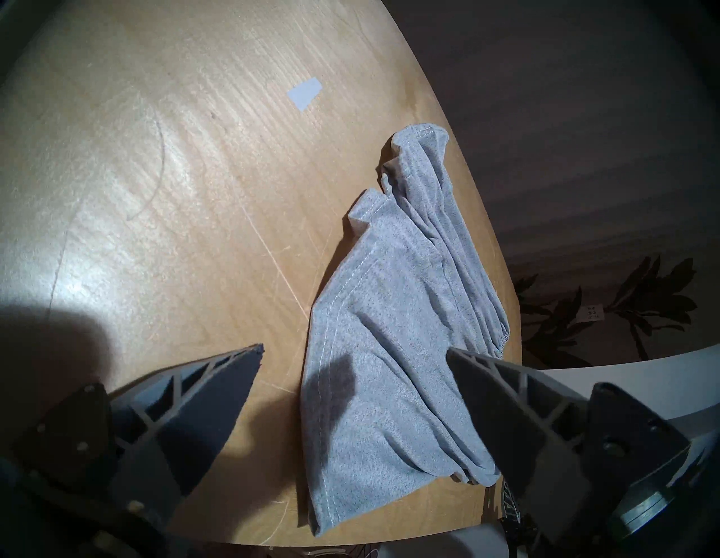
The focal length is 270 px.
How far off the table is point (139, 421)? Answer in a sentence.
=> It's 35 mm up.
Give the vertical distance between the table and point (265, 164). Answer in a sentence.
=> Its height is 0 mm.
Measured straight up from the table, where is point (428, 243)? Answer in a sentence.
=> Its height is 15 mm.
